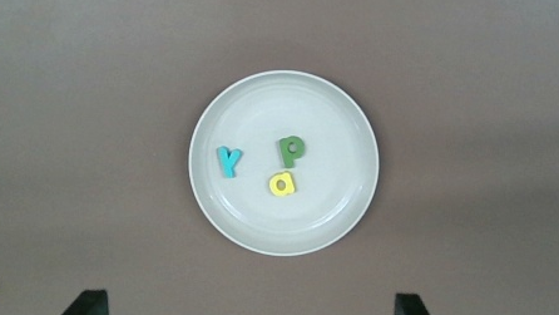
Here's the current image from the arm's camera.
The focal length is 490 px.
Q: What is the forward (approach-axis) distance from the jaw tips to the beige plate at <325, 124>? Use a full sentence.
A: To be level with the beige plate at <325, 124>, the gripper must still advance 0.355 meters.
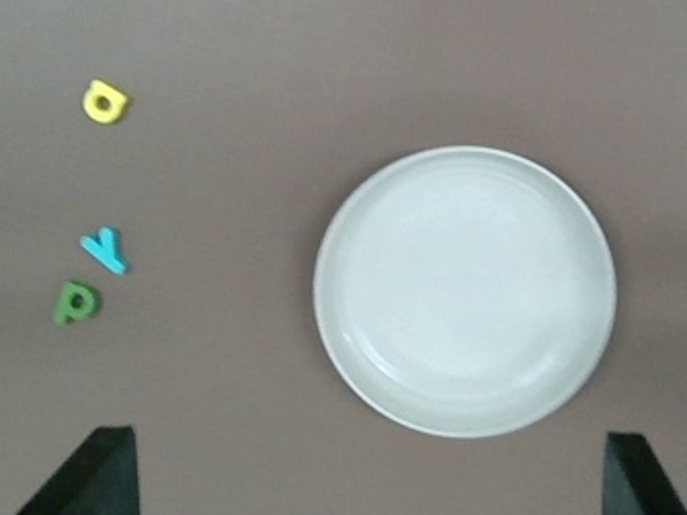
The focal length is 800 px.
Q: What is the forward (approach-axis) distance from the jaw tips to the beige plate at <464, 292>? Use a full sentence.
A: To be level with the beige plate at <464, 292>, the gripper must still advance 0.373 meters.
